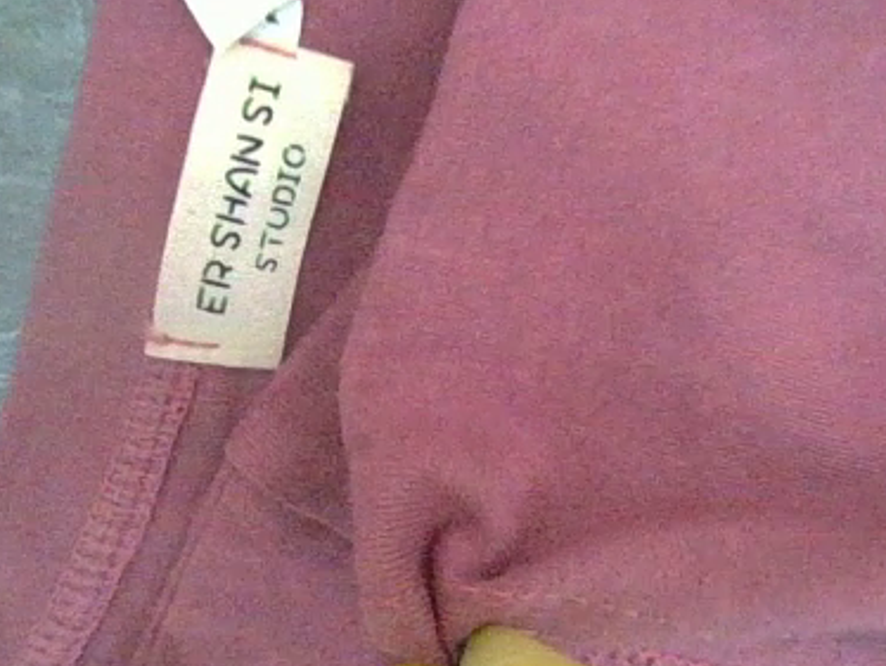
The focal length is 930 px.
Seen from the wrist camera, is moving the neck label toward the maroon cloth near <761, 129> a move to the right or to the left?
right

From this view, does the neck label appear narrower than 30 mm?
yep

